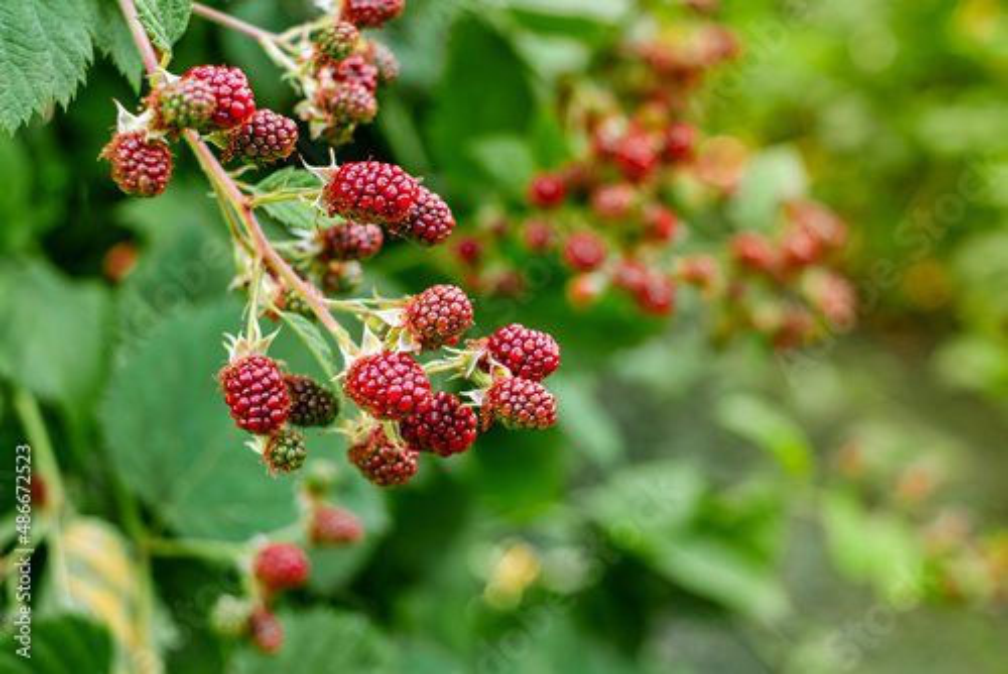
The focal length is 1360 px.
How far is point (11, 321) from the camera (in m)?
0.377
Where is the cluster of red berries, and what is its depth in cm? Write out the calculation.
Position in the image: (444, 410)
Endpoints: (351, 430), (553, 340)
Size in pixels = sqrt((553 - 351)**2 + (430 - 340)**2) = 221 px
Physical size ~ 4.1 cm
Depth = focal length * physical size / size in pixels = 1360 * 4.1 / 221 = 25.2 cm
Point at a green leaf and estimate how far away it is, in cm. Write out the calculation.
Position in the image: (190, 434)
Endpoints: (154, 335), (230, 539)
Size in pixels = sqrt((230 - 154)**2 + (539 - 335)**2) = 218 px
Physical size ~ 6.0 cm
Depth = focal length * physical size / size in pixels = 1360 * 6.0 / 218 = 37.4 cm
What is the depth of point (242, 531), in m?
0.373
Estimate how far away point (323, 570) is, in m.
0.401
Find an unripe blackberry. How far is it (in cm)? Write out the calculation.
Position in the image: (369, 192)
Endpoints: (323, 194), (418, 190)
Size in pixels = sqrt((418 - 323)**2 + (194 - 190)**2) = 95 px
Physical size ~ 1.8 cm
Depth = focal length * physical size / size in pixels = 1360 * 1.8 / 95 = 25.8 cm
